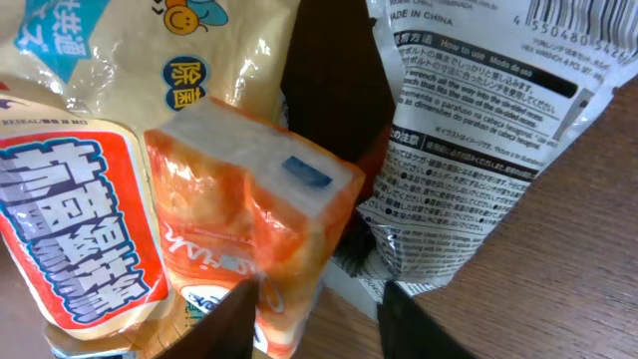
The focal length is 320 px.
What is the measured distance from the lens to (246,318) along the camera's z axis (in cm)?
8.1

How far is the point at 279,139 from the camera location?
8.3cm

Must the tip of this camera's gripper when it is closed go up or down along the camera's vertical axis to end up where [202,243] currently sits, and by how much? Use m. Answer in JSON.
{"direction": "up", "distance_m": 0.017}

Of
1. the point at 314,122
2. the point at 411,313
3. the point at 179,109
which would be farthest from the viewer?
the point at 314,122

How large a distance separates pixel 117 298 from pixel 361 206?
111mm

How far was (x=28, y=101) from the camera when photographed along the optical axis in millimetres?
78

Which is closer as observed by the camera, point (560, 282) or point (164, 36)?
point (164, 36)

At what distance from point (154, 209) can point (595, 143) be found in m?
0.148

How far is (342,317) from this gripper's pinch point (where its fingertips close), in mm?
54

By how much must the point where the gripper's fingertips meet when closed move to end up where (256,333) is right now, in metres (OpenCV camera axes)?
(-0.018, 0.013, 0.005)

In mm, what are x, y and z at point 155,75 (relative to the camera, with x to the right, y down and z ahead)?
(-41, -26, 82)

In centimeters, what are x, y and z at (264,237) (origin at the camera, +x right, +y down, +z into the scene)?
(-1.2, 1.4, 7.5)

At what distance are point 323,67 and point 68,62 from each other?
0.249 ft

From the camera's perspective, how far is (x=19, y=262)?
106 millimetres

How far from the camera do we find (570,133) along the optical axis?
0.079m

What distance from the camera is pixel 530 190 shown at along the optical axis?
0.335 ft

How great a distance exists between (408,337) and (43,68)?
10.1cm

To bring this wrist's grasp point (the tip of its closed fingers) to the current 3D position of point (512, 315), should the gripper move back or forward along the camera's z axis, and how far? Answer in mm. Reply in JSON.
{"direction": "forward", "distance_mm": 18}

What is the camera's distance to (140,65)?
0.257 ft

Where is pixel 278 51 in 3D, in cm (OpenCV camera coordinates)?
(-1.0, -3.4, 8.7)

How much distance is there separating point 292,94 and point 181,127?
0.057 meters

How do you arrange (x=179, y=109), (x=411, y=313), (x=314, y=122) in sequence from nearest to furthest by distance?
1. (x=411, y=313)
2. (x=179, y=109)
3. (x=314, y=122)

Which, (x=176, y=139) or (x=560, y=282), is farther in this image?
(x=560, y=282)

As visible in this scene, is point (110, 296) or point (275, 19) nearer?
point (275, 19)

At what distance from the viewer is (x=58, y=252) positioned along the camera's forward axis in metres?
0.106

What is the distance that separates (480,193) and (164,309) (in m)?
0.130

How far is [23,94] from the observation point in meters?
0.077
